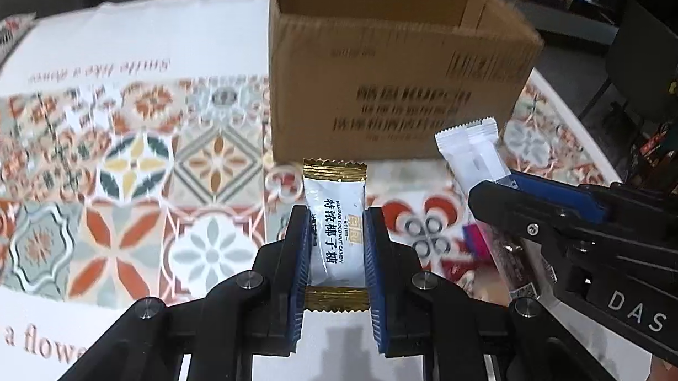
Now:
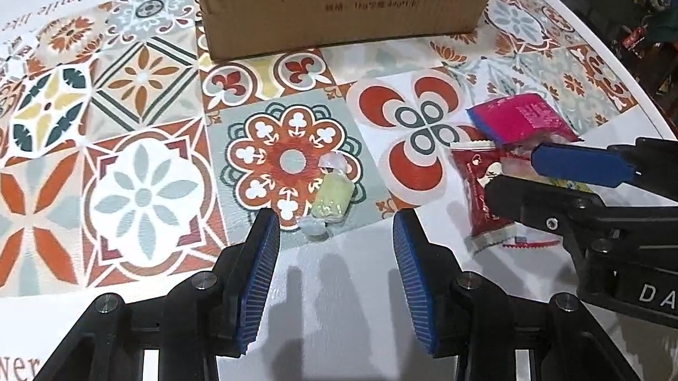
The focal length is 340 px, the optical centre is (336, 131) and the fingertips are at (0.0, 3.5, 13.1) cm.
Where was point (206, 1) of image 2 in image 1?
[276, 120]
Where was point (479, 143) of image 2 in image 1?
[462, 255]
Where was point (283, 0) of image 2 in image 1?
[334, 130]
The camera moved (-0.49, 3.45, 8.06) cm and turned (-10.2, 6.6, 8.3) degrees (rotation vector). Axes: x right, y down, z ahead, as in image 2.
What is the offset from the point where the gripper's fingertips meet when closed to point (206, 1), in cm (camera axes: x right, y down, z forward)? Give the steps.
Same point in image 1: (276, 120)
Lens distortion: too large to triangulate
Estimated depth ~ 18.8 cm
Right of the camera ~ -8.0 cm
Down from the camera ~ -8.0 cm
Offset = (right, down, depth) - fingertips = (-8.0, -8.0, 18.8) - (0.0, 3.5, 13.1) = (-8.0, -11.5, 5.7) cm
Is that point where the fingertips would close? no
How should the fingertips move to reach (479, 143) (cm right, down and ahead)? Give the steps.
Same point in image 1: (462, 255)
Lens distortion: too large to triangulate
Estimated depth ~ 20.1 cm
Right of the camera ~ 9.0 cm
Down from the camera ~ 0.8 cm
Offset = (right, down, depth) - fingertips = (9.0, 0.8, 20.1) - (0.0, 3.5, 13.1) = (9.0, -2.7, 7.0) cm
Is that point where the fingertips would close? no
